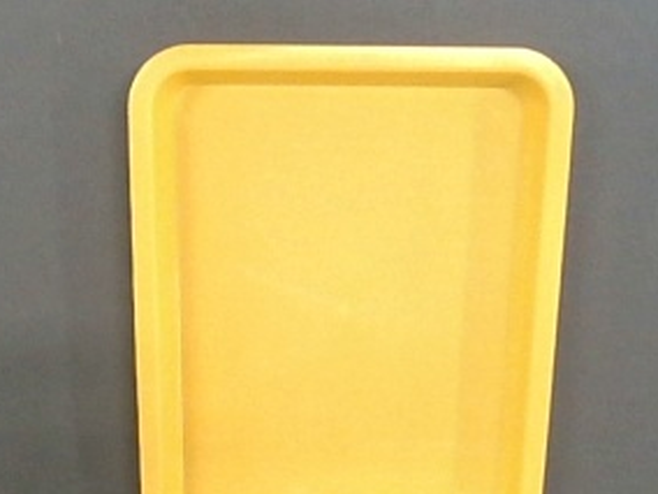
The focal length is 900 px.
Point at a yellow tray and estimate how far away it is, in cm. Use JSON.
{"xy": [346, 304], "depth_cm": 58.7}
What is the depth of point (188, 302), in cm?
58.6
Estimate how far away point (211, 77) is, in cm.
54.1
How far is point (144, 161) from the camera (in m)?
0.54
